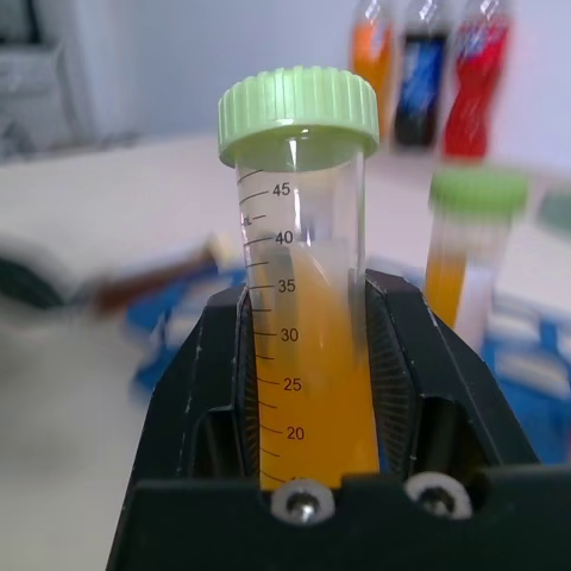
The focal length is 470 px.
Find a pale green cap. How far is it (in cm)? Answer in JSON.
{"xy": [276, 101], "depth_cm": 8.4}
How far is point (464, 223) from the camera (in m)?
0.173
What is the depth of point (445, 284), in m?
0.190
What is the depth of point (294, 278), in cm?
9.1
